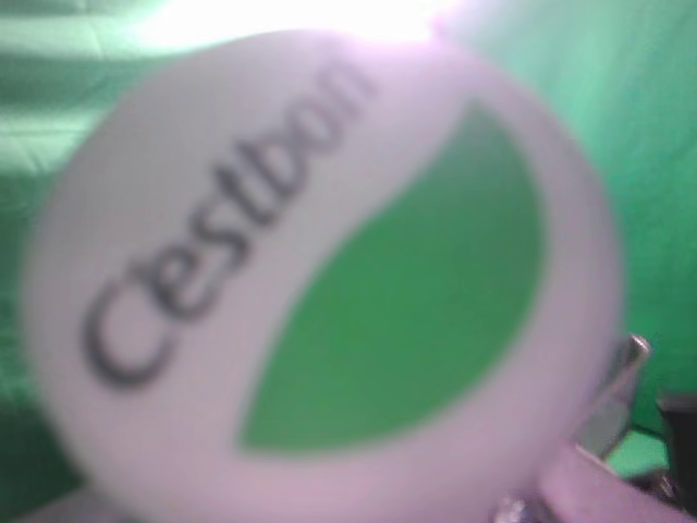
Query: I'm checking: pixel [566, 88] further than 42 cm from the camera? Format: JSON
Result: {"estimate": true}
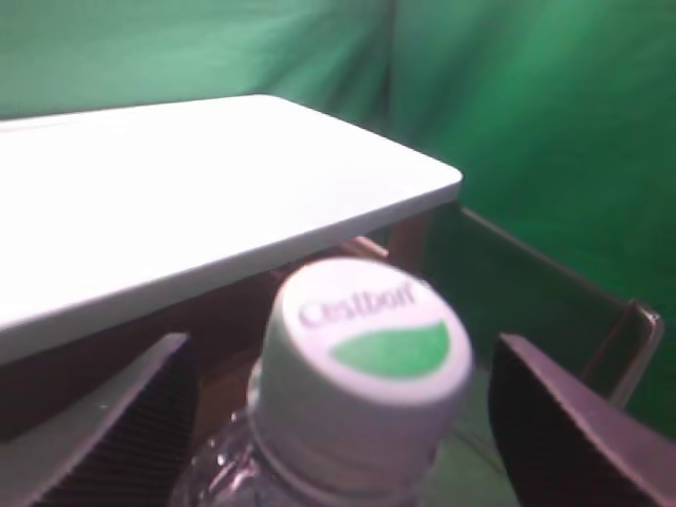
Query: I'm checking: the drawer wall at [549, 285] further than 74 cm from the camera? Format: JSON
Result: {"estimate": false}
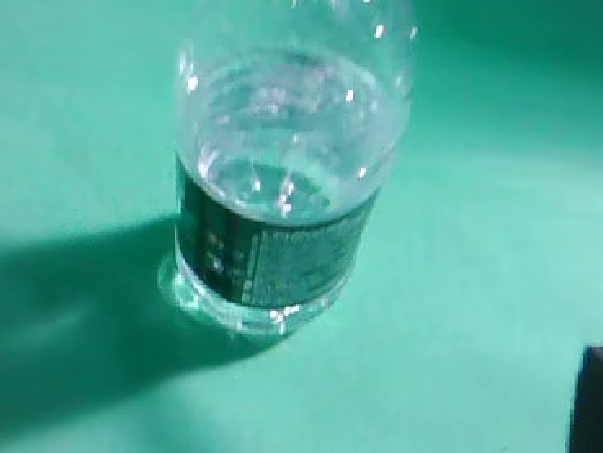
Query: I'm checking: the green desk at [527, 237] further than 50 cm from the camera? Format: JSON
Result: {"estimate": false}
